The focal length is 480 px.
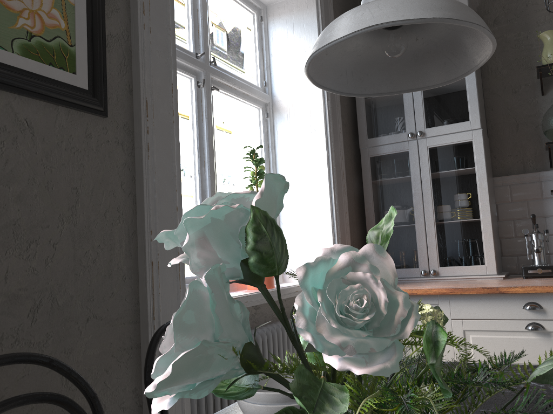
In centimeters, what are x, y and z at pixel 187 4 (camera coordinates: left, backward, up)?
(59, -258, 109)

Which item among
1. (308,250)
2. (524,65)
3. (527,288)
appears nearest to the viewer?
(527,288)

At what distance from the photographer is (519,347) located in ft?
7.85

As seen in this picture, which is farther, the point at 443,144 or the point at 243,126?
the point at 243,126

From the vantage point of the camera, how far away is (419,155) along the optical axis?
3467 millimetres

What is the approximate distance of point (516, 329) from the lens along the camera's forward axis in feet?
7.88

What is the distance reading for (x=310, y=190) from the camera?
300 centimetres

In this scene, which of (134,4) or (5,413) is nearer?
(5,413)

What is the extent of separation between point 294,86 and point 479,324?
1.80 meters

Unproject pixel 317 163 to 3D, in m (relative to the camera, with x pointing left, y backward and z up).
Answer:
(-0.13, -2.99, 0.27)

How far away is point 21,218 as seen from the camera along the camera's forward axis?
1209mm

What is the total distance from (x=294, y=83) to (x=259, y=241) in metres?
2.91

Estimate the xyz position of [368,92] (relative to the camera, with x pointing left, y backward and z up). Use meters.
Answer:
(-0.17, -1.16, 0.28)

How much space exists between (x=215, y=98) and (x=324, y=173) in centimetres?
624

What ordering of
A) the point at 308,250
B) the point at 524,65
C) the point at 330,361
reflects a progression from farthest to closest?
the point at 524,65 → the point at 308,250 → the point at 330,361

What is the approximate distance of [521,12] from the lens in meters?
3.27

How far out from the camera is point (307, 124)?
3.04 meters

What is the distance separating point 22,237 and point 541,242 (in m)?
2.74

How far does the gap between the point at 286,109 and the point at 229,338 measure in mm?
2901

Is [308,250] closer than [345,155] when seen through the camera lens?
Yes

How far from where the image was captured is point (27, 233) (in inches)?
47.9

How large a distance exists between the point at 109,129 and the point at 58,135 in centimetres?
19

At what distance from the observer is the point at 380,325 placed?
0.80ft
